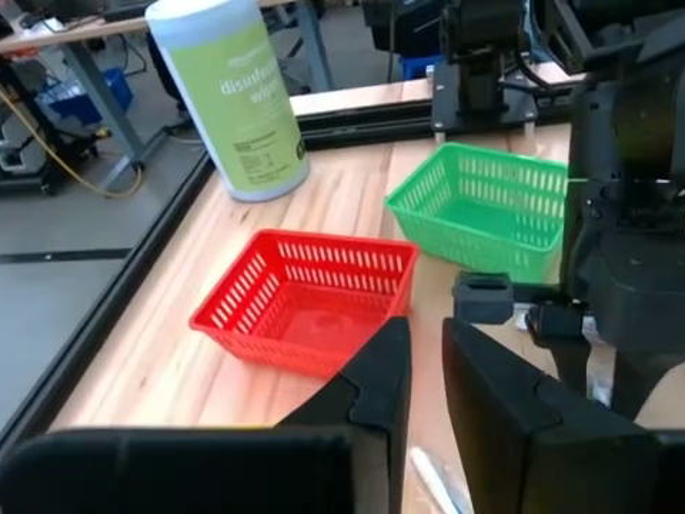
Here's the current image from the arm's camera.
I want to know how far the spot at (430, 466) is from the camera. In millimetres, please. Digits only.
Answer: 286
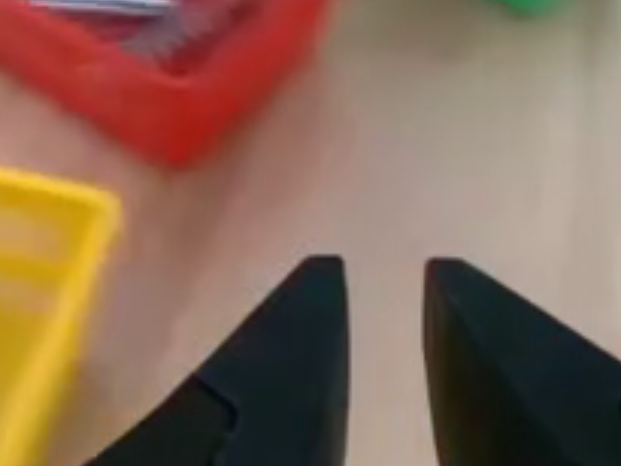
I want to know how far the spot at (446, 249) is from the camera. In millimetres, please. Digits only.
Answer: 324
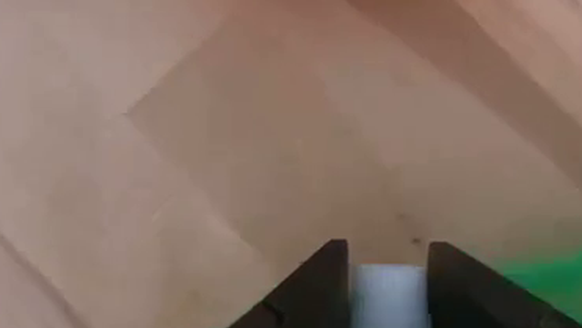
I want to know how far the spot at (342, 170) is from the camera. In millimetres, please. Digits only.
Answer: 144
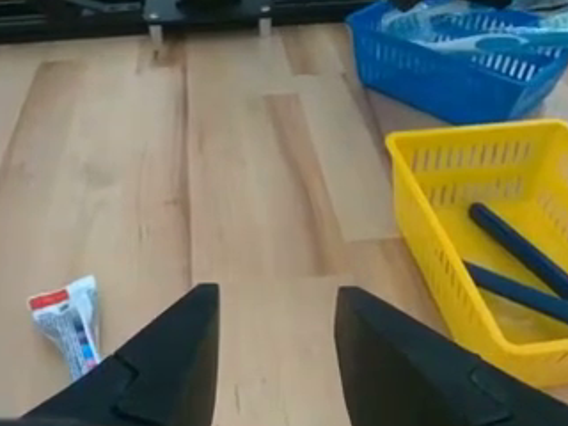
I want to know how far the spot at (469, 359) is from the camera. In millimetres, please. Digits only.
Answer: 77
